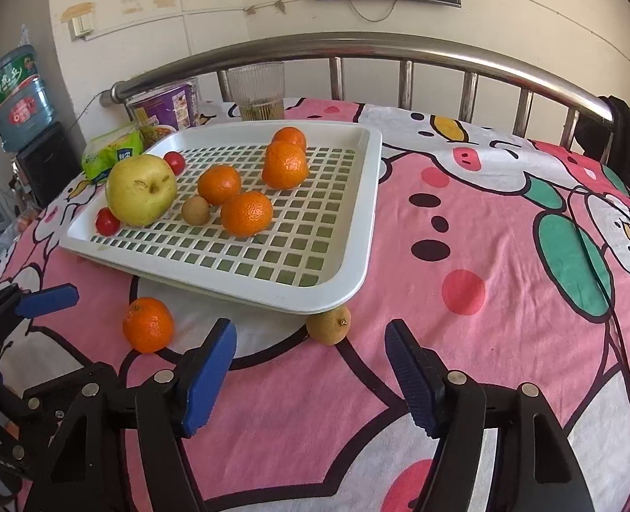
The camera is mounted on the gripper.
* **the small brownish-green kiwi-like fruit at (329, 324) depth from viewpoint:** 14.2 centimetres
* **less depth (the pink cartoon-print bedsheet at (464, 231) vs the surface at (259, 437)):** The surface at (259, 437)
* **camera-to-surface at (115, 413) distance:** 5.6 centimetres
* **the surface at (427, 87) depth value:** 118.7 centimetres
